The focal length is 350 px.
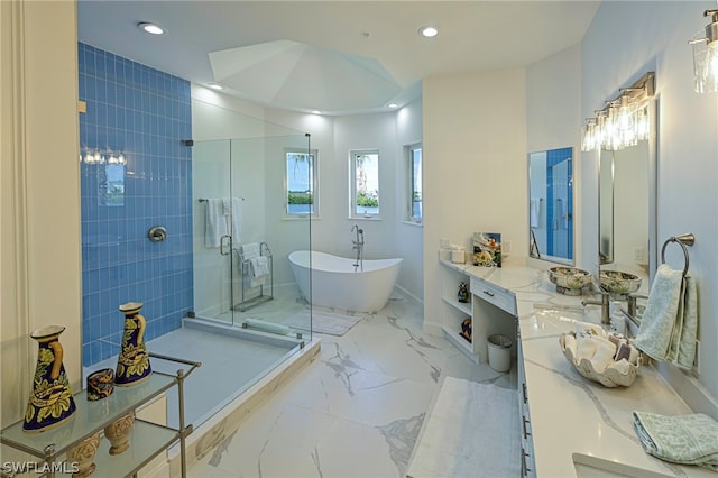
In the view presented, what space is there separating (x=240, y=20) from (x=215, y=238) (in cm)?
233

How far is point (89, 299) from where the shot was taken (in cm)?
301

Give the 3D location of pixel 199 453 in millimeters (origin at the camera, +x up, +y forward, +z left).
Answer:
(-1219, 2008, 907)

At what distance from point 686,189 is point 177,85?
13.8ft

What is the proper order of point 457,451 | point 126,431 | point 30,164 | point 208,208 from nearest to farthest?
1. point 30,164
2. point 126,431
3. point 457,451
4. point 208,208

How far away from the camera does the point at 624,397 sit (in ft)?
3.81

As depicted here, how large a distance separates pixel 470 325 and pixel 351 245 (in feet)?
8.39

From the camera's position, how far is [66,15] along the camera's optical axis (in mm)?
1191

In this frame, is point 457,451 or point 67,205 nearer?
point 67,205

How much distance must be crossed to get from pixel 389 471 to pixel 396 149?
4.13 meters

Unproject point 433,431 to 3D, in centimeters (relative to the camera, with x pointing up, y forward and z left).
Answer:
(-103, 190, -40)

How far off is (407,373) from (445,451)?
1.27 m

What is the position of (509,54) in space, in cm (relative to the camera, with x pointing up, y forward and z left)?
(159, 305, -130)

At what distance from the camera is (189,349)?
343 centimetres

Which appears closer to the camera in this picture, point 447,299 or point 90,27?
point 90,27

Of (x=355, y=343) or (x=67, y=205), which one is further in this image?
(x=355, y=343)

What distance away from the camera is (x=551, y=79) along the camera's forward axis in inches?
120

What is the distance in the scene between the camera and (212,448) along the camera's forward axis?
2.09 meters

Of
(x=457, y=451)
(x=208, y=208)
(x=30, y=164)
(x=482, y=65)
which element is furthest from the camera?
(x=208, y=208)

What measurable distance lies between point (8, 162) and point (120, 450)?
108 centimetres

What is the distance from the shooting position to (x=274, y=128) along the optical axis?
15.6 feet

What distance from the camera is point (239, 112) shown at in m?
4.51

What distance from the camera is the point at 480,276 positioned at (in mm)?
2984
